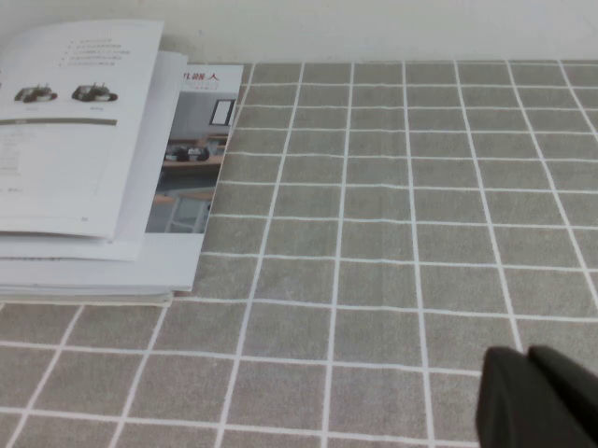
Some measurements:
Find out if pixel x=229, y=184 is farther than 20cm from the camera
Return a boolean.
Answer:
true
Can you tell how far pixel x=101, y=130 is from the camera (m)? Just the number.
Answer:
0.400
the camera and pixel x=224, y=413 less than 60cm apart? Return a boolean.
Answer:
true
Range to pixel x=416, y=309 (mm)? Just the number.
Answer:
328
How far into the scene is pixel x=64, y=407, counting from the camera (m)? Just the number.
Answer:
0.286
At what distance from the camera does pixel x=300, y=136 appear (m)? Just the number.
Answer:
0.468
